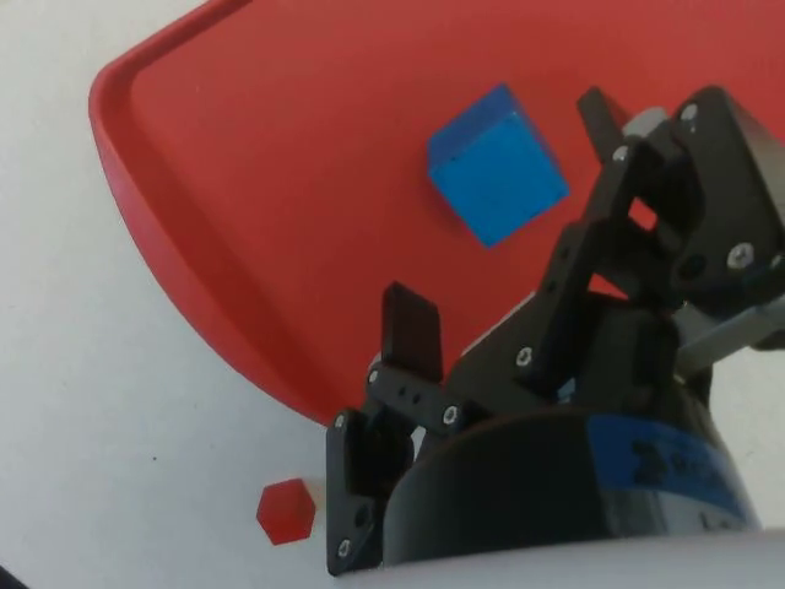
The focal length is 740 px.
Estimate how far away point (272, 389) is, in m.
0.451
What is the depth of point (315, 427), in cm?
50.0
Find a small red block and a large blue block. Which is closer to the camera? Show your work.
Small red block: pixel (283, 511), depth ~ 50.9 cm
Large blue block: pixel (496, 165), depth ~ 34.9 cm
Depths: 34.9 < 50.9
Closer to the camera: large blue block
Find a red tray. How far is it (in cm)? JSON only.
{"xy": [283, 185], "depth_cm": 40.8}
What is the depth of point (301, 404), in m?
0.460
